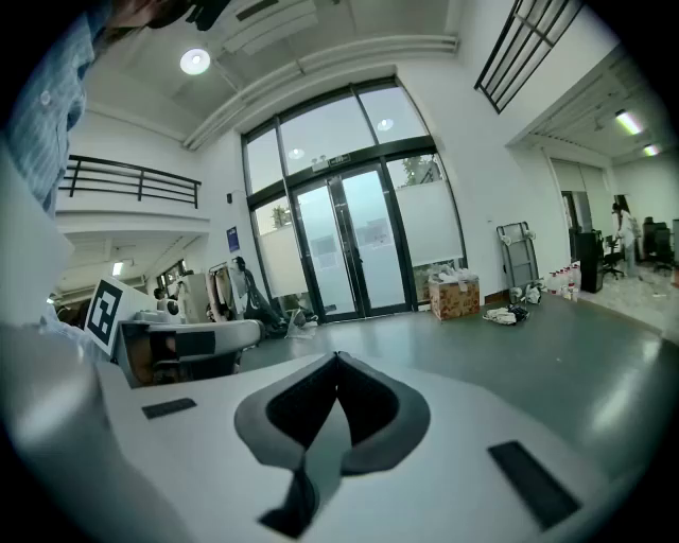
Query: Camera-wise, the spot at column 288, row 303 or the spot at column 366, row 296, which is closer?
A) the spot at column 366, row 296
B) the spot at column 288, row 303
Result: A)
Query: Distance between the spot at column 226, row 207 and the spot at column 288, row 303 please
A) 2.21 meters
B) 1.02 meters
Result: A)
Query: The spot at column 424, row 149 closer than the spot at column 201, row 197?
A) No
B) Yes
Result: B)
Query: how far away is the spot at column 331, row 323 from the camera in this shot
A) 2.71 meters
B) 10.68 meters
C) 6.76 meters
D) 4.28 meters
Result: A)
